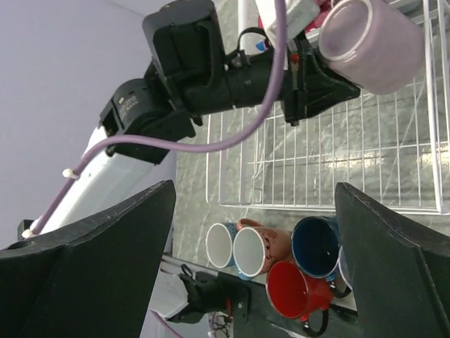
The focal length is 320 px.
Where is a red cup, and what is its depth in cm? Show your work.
Position in the image: (296, 295)
Opposite edges: (269, 271), (327, 316)
Apparent size = √((327 - 269)² + (316 - 271)²) = 73 px
Physical size ≈ 12.1 cm
Depth = focal length · physical size / apparent size = 320 · 12.1 / 73 = 53.0 cm
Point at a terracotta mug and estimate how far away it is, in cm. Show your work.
Position in the image: (260, 247)
Opposite edges: (256, 275), (266, 227)
Apparent size = √((266 - 256)² + (275 - 227)²) = 49 px
Physical size ≈ 8.2 cm
Depth = focal length · physical size / apparent size = 320 · 8.2 / 49 = 53.6 cm
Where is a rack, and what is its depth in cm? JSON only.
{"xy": [397, 144], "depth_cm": 48.4}
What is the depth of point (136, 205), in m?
0.110
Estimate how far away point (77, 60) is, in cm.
83.2
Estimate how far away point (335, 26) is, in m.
0.351
